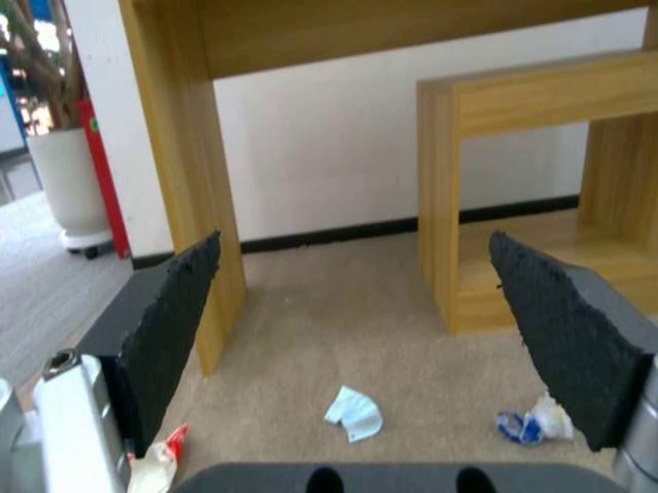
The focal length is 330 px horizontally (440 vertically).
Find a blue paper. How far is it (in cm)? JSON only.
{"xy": [354, 414], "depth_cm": 68.6}
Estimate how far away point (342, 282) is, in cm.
115.3
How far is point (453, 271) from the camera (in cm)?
81.8
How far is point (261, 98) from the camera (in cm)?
130.4
